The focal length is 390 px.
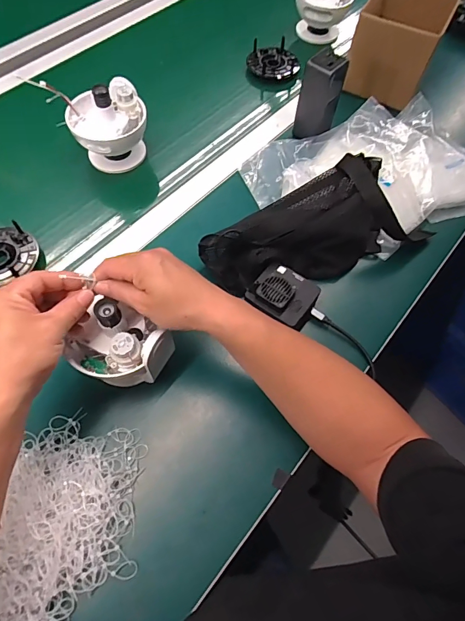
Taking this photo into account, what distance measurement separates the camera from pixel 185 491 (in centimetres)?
42.1

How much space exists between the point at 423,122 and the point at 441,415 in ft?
2.842

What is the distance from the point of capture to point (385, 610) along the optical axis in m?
0.235

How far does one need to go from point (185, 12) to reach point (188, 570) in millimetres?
973

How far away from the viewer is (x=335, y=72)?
55.6 cm

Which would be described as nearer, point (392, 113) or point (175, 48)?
point (392, 113)

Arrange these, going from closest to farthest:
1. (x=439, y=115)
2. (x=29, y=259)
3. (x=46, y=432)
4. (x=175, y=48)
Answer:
(x=46, y=432) → (x=29, y=259) → (x=439, y=115) → (x=175, y=48)

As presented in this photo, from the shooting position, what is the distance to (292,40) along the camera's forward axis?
0.790 m

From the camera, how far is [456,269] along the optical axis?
0.789 meters

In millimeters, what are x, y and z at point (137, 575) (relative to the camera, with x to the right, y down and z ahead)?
(-93, 258, 381)

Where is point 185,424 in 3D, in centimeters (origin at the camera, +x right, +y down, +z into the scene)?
(-5.4, 13.2, 45.0)

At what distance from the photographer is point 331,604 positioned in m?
0.267

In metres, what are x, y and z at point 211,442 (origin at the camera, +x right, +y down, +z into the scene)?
(-0.023, 0.149, 0.441)

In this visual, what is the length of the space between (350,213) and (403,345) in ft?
2.235

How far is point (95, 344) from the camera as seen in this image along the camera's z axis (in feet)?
1.373

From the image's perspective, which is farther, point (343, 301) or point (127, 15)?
point (127, 15)

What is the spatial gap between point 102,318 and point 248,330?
151 millimetres

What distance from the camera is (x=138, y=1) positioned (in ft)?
2.809

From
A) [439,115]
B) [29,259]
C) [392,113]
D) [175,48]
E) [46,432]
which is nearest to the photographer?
[46,432]

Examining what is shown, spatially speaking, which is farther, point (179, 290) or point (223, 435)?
point (223, 435)

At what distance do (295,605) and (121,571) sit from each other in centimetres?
18.7

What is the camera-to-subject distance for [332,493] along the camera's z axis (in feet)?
1.863

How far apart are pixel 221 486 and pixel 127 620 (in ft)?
0.476
